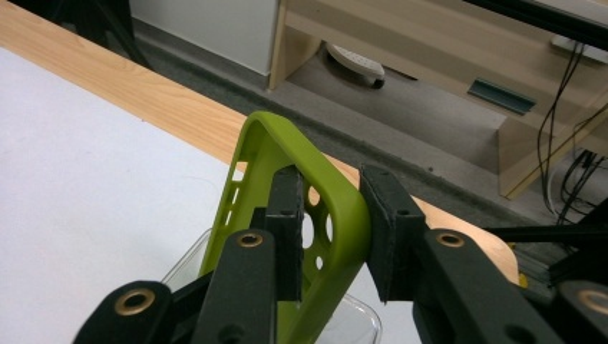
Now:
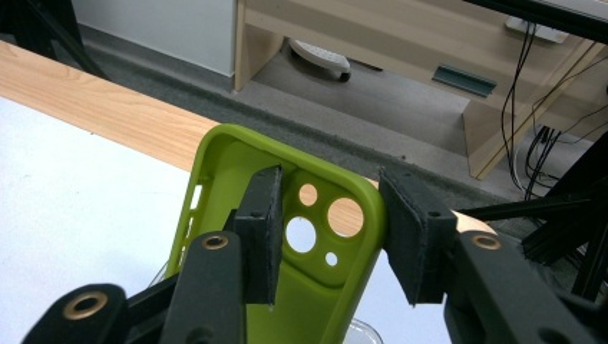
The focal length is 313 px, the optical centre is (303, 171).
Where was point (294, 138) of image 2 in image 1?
[322, 140]
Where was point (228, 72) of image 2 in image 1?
[264, 71]
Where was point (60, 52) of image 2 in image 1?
[113, 42]
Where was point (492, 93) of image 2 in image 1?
[530, 112]
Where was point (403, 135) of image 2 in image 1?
[433, 147]
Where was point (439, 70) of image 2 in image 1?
[476, 84]
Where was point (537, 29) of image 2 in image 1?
[585, 49]
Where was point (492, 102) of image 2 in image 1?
[530, 121]
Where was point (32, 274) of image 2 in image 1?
[89, 235]
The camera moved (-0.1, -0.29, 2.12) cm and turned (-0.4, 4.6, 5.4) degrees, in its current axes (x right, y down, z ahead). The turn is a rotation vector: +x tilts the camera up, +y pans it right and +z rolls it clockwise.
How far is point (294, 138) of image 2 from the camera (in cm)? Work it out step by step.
Match in image 1: (322, 140)
Lens distortion: small
Without the rotation = (322, 140) rotated by (0.4, -4.6, -5.4) degrees = (294, 137)
Parallax in y = 137 - 138 = -1 px, too small to triangulate
Depth ≈ 136.3 cm
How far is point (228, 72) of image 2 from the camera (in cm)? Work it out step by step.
Match in image 1: (264, 71)
Lens distortion: small
Without the rotation = (264, 71) rotated by (0.4, -4.6, -5.4) degrees = (229, 72)
Parallax in x = 229 - 228 = 1 px, too small to triangulate
Depth ≈ 142.8 cm
